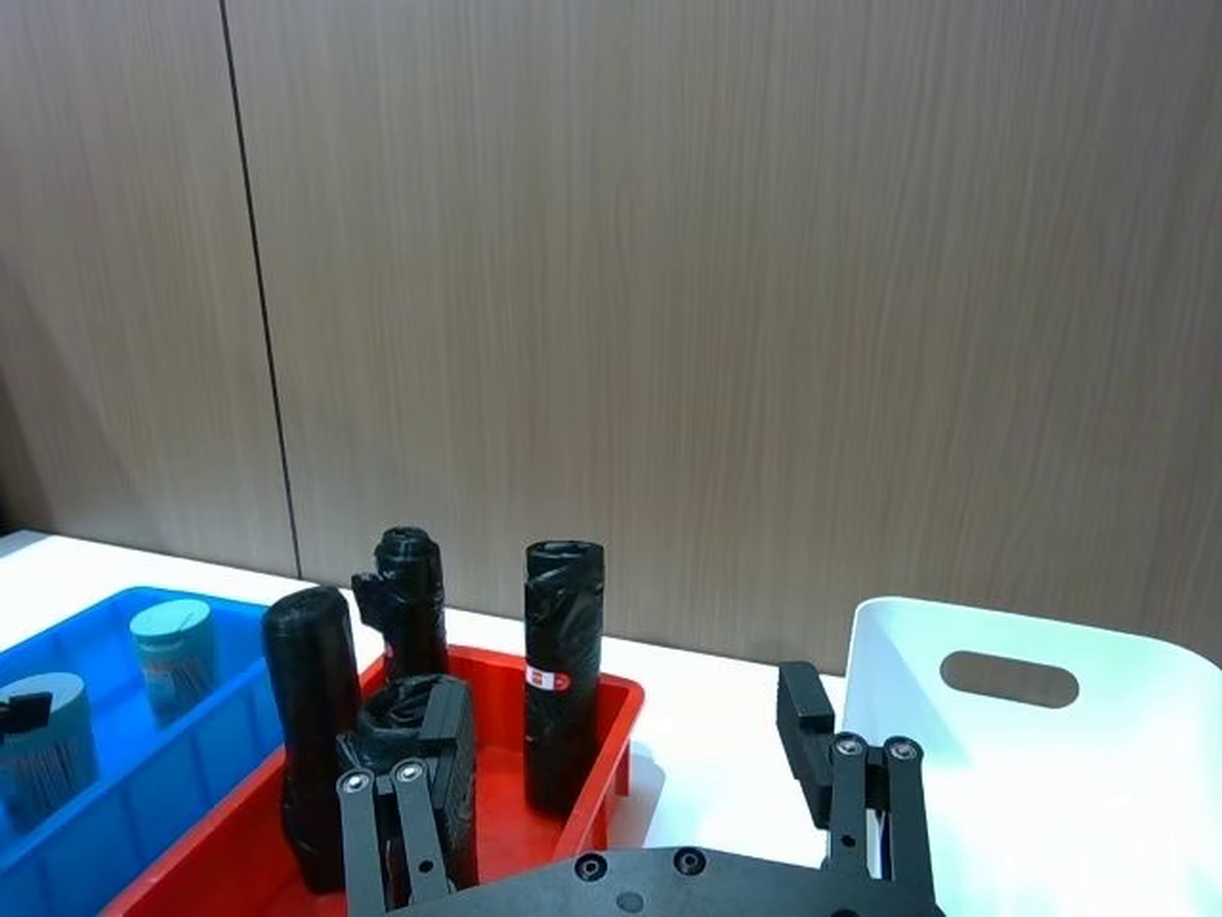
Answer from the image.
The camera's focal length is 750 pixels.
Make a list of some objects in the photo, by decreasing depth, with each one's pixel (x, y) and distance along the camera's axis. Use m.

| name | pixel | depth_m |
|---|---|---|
| teal cylindrical container | [172, 640] | 0.492 |
| white plastic bin | [1108, 803] | 0.455 |
| black plastic bag roll | [403, 600] | 0.443 |
| black plastic bag roll | [564, 581] | 0.416 |
| teal cylindrical container | [42, 768] | 0.415 |
| blue plastic bin | [153, 784] | 0.408 |
| red plastic bin | [237, 860] | 0.367 |
| black plastic bag roll | [308, 644] | 0.356 |

